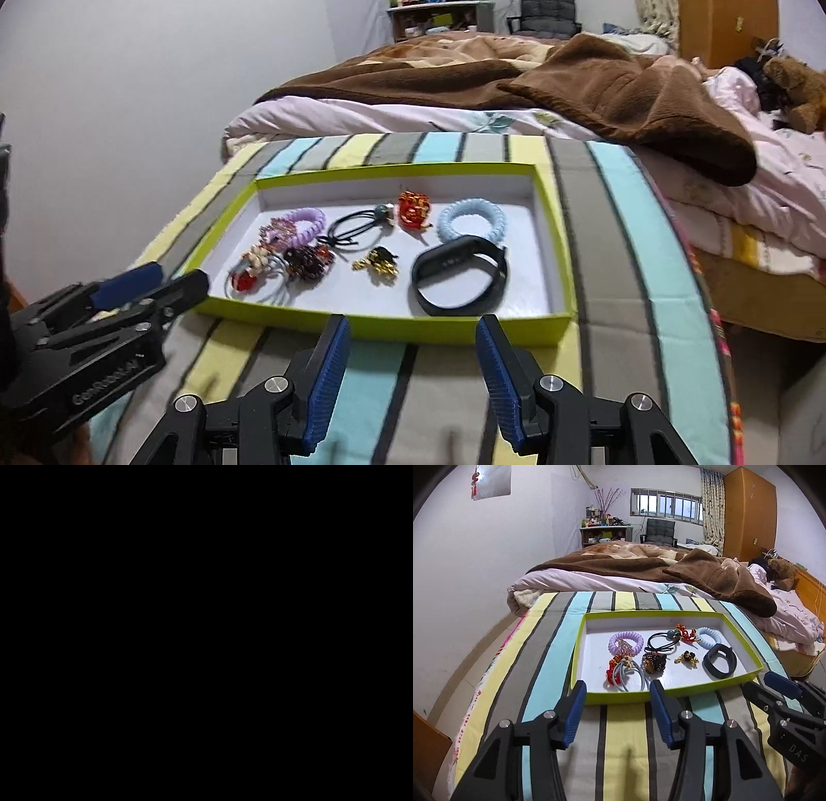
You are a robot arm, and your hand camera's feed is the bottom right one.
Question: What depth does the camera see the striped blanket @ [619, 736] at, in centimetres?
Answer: About 14.8 cm

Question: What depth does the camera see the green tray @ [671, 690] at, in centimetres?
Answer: About 15.8 cm

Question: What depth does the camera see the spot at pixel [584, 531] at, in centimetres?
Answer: About 197.2 cm

